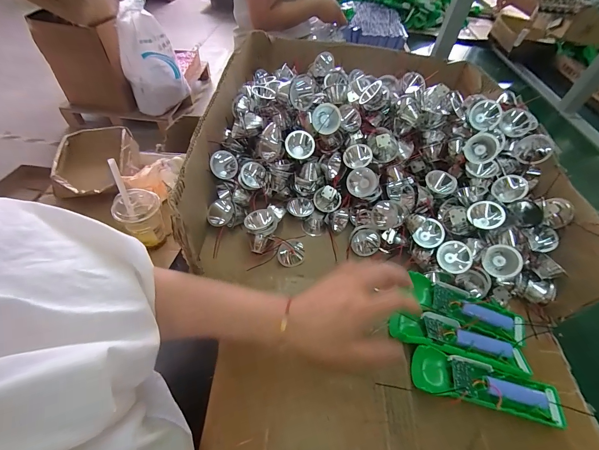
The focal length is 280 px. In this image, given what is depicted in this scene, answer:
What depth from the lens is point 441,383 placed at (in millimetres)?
327

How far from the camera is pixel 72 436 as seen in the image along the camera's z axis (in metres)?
0.155

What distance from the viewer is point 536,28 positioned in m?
0.791

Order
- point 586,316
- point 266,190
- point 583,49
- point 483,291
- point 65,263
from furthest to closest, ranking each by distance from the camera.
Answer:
point 583,49
point 586,316
point 266,190
point 483,291
point 65,263

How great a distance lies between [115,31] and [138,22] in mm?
110

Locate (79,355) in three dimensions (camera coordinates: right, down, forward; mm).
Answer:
(-122, 72, 156)

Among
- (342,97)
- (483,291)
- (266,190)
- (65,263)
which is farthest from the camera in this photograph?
(266,190)

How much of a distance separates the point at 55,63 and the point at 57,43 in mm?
130

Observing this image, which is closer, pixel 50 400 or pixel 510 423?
pixel 50 400

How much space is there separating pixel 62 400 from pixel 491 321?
42.1cm

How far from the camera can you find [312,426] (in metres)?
0.307

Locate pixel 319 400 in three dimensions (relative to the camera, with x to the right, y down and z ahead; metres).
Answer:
(0.022, 0.200, 0.322)

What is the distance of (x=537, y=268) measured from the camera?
36.7 centimetres

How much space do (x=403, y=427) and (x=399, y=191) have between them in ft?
0.990

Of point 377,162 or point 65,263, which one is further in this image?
point 377,162

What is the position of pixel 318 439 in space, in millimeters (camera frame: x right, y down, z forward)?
(20, 229, 300)

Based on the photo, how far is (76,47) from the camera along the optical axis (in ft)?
3.767

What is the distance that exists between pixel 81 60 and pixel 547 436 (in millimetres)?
1768

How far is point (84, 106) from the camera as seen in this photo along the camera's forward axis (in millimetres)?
1362

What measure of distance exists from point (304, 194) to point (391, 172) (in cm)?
13.8

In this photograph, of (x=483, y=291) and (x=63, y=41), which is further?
(x=63, y=41)

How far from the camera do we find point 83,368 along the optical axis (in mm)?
155

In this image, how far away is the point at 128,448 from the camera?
0.198 meters
